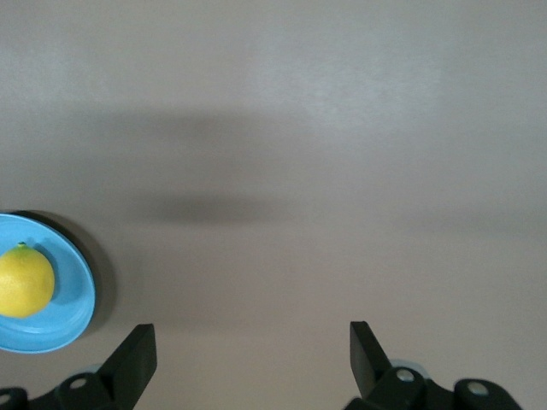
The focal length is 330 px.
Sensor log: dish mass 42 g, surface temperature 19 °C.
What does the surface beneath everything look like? It is a smooth, plain greyish-beige surface with a slight sheen.
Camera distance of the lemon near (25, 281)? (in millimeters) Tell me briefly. The distance from the camera to the lemon near (25, 281) is 385 mm.
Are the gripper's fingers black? Yes, the gripper's fingers are black.
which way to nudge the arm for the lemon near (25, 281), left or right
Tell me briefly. In the photo, the lemon near (25, 281) is found to the left of the gripper.
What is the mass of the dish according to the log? 42 g
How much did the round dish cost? I can't tell its price from the photo.
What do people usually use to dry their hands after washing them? A towel
